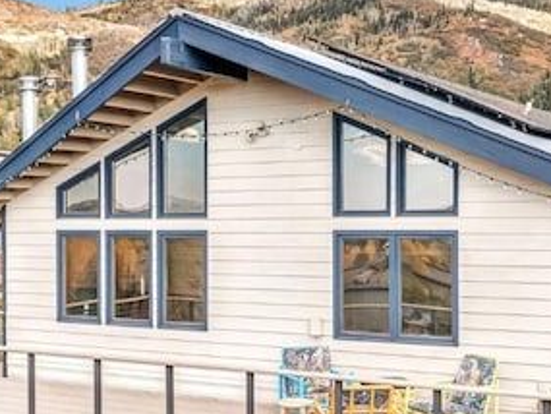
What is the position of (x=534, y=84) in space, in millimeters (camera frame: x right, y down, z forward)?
(18310, -8723, 62769)

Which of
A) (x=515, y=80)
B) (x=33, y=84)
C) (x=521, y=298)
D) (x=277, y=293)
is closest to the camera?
(x=521, y=298)

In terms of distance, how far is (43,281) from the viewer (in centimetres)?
1138

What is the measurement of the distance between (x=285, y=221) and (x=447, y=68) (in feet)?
212

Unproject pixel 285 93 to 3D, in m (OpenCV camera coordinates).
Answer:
(0.11, -1.18, 9.55)

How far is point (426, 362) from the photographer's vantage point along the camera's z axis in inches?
333

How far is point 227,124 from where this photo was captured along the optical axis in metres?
10.0

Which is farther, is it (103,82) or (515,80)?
(515,80)

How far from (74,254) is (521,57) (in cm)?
6576

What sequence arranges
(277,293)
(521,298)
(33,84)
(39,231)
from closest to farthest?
(521,298), (277,293), (39,231), (33,84)

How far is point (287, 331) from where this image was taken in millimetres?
9419

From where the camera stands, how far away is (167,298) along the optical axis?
10.4 metres

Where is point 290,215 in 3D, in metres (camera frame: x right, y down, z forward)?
(0.17, 0.09, 9.47)

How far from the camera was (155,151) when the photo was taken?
34.4ft

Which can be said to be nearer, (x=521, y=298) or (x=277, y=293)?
(x=521, y=298)

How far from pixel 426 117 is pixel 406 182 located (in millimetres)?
885

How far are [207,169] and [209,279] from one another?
1215 mm

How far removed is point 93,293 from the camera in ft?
36.1

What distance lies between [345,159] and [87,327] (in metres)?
3.93

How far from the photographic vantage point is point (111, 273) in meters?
10.9

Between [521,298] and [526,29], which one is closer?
[521,298]

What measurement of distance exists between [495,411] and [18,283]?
654 centimetres

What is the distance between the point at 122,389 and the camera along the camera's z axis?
35.1 ft
